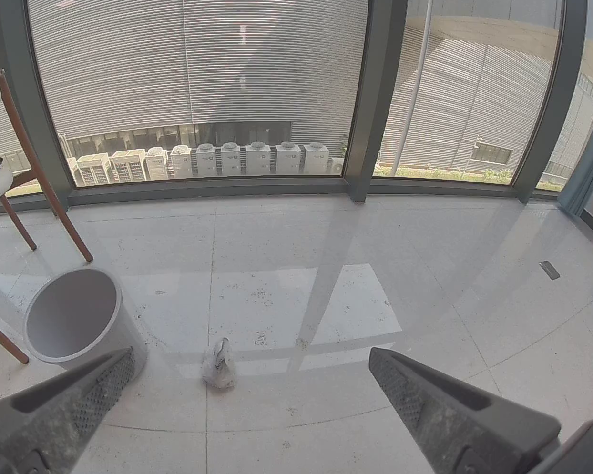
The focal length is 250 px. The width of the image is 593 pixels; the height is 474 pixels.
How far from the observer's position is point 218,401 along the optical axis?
47.9 cm

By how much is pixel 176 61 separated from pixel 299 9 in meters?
0.481

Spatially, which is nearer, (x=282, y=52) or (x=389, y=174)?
(x=282, y=52)

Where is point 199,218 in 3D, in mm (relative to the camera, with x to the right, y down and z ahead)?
(-390, -74, 932)

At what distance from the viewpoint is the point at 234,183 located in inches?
41.52

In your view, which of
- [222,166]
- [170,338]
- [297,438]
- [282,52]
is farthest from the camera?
[222,166]

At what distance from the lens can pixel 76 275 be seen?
0.404 metres

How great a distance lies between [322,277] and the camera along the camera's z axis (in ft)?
2.524

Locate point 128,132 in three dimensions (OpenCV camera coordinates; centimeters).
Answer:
(-67.8, -44.0, 80.9)

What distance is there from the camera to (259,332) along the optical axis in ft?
2.030

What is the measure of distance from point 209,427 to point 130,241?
0.712m

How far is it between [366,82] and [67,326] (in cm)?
122.4

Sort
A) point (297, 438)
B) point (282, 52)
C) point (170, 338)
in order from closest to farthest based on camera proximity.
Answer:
point (297, 438), point (170, 338), point (282, 52)

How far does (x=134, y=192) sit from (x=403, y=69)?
1.289m

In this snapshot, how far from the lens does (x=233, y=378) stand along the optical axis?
0.515 metres

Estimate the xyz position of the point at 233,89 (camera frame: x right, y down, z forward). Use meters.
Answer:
(-0.221, -0.561, 0.821)

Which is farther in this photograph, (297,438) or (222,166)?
(222,166)

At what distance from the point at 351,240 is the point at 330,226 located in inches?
4.12

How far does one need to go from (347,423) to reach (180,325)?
491mm

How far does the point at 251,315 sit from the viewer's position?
25.68 inches

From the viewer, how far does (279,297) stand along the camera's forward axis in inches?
27.75

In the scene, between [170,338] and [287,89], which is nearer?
[170,338]

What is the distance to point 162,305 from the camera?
641mm
